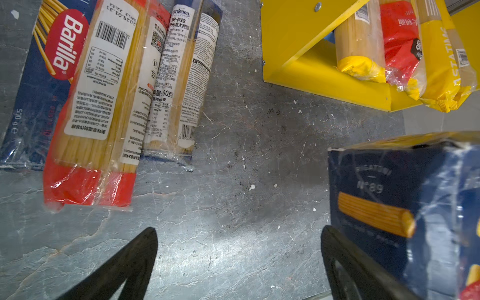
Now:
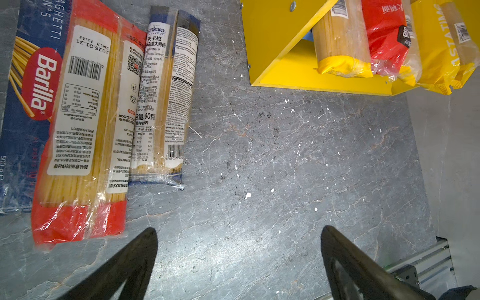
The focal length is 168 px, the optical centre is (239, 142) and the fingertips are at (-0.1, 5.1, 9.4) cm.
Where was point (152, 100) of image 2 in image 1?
[171, 78]
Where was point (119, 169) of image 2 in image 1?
[134, 140]
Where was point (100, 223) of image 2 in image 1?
[110, 192]
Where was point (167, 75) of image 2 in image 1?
[188, 56]
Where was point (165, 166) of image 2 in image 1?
[178, 145]
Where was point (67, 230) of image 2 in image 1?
[78, 192]
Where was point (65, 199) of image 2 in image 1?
[79, 161]
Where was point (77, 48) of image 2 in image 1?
[106, 14]
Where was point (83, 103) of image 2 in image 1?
[107, 68]
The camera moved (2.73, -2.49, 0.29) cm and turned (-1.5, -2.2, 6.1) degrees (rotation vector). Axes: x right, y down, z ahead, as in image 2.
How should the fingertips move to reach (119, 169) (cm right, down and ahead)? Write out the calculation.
Same point in image 1: (134, 140)
Lens distortion: small
With the camera's turn undone = (134, 140) rotated by (1.5, 2.2, -6.1) degrees = (143, 146)
Disparity in x = 143 - 119 = 24 px
Pixels from centre = 143 - 239 = -96 px
Depth = (focal length * move right - pixels from centre * move ahead) / disparity = (168 * 2.73 - (-96) * 0.29) / 24 = (458.64 - (-27.84)) / 24 = 486.48 / 24 = 20.3 cm
Right of the camera ≈ -14.5 cm
Down from the camera ≈ 3.1 cm
Offset = (right, down, depth) - fingertips = (-14.5, 3.1, 20.3) - (-0.1, 5.1, 9.4) = (-14.4, -2.0, 10.9) cm
Between the fingers? no
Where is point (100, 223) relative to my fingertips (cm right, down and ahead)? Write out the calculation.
Same point in image 1: (110, 192)
Lens distortion: small
With the camera's turn undone = (110, 192) rotated by (1.5, 2.2, -6.1) degrees = (126, 199)
Disparity in x = 126 - 100 = 26 px
Pixels from centre = 126 - 239 = -113 px
Depth = (focal length * move right - pixels from centre * move ahead) / disparity = (168 * 2.73 - (-113) * 0.29) / 26 = (458.64 - (-32.77)) / 26 = 491.41 / 26 = 18.9 cm
Right of the camera ≈ -15.6 cm
Down from the camera ≈ 8.6 cm
Offset = (right, down, depth) - fingertips = (-15.6, 8.6, 18.9) - (-0.1, 5.1, 9.4) = (-15.5, 3.5, 9.5) cm
Between the fingers? no
